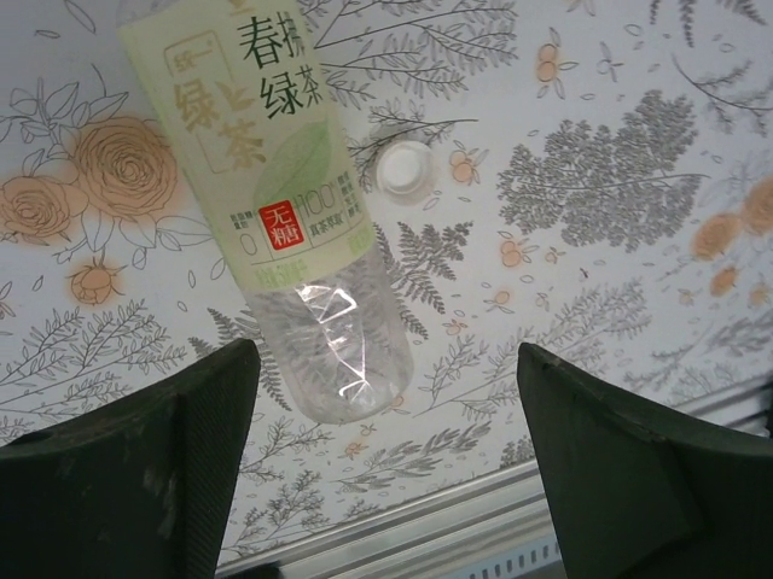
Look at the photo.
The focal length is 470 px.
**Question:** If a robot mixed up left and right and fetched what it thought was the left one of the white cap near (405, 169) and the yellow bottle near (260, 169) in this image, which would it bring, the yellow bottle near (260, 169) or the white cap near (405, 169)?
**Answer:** the white cap

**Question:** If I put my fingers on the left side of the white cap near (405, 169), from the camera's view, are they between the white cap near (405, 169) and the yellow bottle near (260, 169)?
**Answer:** yes

